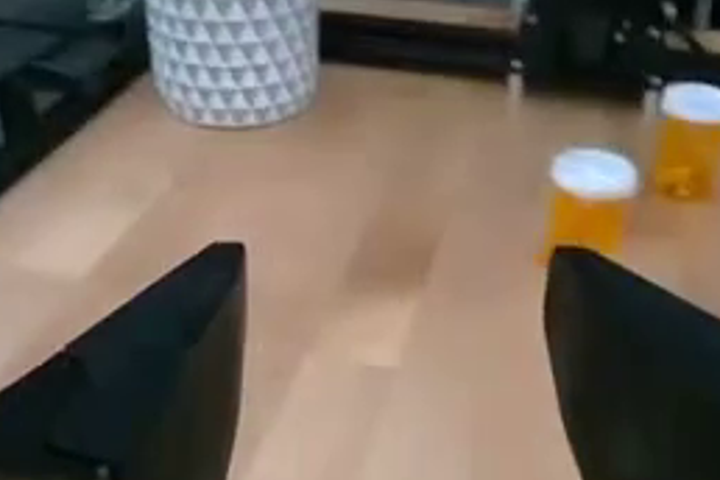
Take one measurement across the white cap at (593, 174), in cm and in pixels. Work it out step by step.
True size ≈ 4.8 cm
Endpoints: (551, 174), (637, 174)
Apparent size = 637 − 551 = 86 px
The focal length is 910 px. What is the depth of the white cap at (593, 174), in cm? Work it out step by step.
Depth = focal length × true size ÷ apparent size = 910 × 4.8 ÷ 86 = 50.8 cm
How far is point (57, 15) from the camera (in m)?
3.083
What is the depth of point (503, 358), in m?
0.467
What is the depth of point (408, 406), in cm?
43.8
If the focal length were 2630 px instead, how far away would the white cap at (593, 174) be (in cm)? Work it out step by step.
Depth = focal length × true size ÷ apparent size = 2630 × 4.8 ÷ 86 = 146.8 cm
